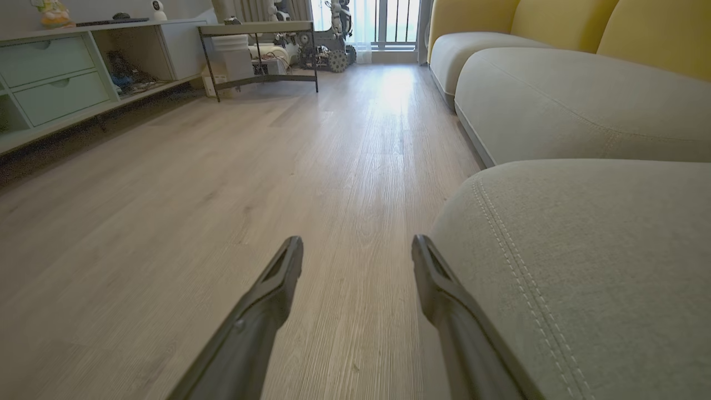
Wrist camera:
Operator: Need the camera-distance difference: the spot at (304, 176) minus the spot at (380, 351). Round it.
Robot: About 0.54 m
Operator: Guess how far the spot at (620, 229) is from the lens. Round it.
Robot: About 0.20 m
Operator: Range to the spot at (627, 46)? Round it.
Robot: About 1.03 m
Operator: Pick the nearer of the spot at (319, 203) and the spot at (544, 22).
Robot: The spot at (319, 203)
